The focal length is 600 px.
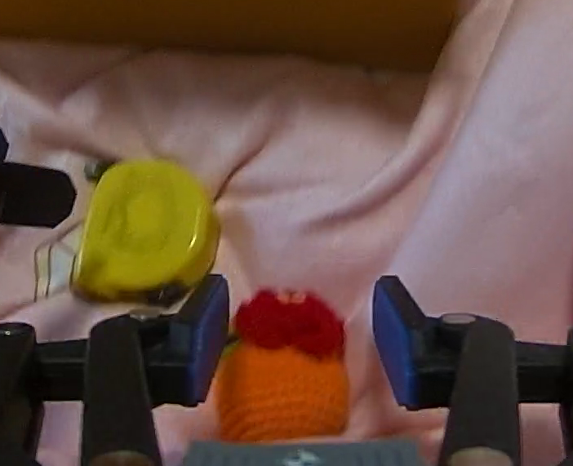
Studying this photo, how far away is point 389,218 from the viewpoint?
208 mm

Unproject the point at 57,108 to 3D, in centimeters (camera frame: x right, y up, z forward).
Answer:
(-9.9, 5.1, 24.6)

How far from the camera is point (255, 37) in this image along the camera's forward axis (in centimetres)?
23.7

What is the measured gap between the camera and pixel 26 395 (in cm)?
7.8

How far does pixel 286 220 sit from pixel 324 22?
76 mm

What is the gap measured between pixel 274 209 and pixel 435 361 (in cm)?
13.3

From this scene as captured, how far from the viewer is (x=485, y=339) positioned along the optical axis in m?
0.090

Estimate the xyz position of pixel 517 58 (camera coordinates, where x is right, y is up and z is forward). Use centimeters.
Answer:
(7.4, 5.4, 17.9)

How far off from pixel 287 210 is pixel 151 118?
0.072 metres

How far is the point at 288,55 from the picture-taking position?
243mm

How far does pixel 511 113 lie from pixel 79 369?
5.75 inches

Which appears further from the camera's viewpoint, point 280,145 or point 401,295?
point 280,145

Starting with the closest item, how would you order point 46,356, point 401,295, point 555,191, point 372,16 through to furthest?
point 46,356 → point 401,295 → point 555,191 → point 372,16

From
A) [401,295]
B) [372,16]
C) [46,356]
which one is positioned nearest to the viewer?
[46,356]

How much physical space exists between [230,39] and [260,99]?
0.098 feet

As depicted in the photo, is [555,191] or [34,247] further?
[34,247]

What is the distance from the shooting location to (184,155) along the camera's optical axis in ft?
0.781

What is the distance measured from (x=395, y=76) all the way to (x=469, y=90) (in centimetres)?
4.3

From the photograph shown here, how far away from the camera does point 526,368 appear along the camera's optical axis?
0.279ft

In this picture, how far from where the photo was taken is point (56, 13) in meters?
0.238

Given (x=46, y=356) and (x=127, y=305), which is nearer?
(x=46, y=356)

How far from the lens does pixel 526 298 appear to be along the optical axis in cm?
18.3

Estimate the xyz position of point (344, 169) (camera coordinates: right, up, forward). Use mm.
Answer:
(21, 23, 220)
